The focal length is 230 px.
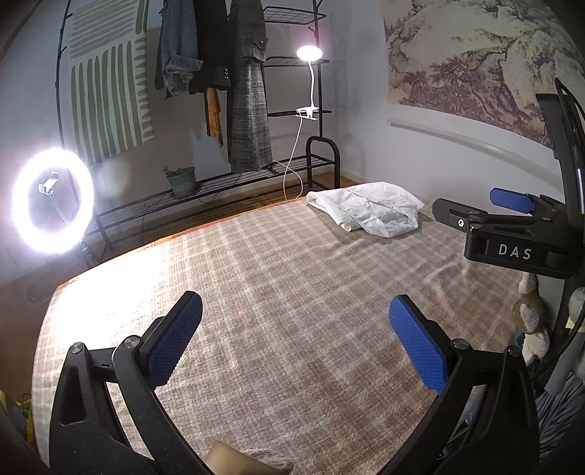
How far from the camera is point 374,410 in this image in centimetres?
19.7

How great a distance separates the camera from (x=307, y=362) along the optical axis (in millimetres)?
260

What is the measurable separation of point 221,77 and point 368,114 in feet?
3.356

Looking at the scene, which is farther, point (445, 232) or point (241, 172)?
point (241, 172)

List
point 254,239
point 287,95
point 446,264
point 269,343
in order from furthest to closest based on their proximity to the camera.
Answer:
point 287,95 → point 254,239 → point 446,264 → point 269,343

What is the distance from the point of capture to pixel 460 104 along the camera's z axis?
709 millimetres

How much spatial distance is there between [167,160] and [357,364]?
1.524m

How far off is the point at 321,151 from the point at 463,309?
1.492 metres

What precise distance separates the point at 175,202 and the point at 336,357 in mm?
1037

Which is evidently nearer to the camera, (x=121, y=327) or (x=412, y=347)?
(x=412, y=347)

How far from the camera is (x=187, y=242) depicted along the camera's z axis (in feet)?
1.657

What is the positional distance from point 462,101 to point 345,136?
97.9 cm

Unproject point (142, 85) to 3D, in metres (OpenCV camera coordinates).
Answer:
(-0.707, -0.706, 0.705)

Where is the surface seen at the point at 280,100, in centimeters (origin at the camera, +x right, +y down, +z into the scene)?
(-8.3, -92.3, 132.5)

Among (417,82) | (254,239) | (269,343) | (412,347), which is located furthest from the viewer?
(417,82)

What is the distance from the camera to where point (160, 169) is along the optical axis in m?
1.277

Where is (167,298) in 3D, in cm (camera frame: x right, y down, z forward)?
(-22.9, 11.3, 36.0)

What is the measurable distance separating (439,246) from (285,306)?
1.192 ft

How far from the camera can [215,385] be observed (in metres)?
0.241

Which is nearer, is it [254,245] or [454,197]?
[254,245]

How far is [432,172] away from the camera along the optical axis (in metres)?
1.040

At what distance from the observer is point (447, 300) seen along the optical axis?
30.7cm

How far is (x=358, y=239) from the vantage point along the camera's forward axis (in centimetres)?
47.2
